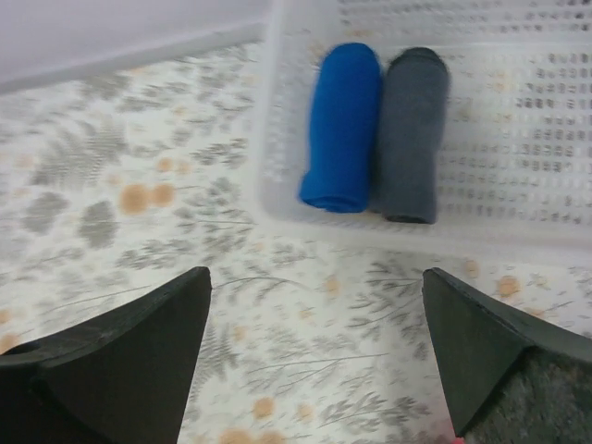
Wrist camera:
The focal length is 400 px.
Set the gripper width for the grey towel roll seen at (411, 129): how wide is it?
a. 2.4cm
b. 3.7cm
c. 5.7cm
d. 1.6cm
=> c
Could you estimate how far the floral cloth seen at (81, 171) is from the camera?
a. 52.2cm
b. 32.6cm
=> a
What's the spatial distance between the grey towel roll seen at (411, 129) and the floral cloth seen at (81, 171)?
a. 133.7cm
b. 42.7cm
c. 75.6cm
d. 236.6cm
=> b
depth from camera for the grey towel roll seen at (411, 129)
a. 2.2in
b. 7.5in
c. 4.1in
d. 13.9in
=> d
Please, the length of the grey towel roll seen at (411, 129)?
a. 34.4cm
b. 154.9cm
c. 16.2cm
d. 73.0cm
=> c
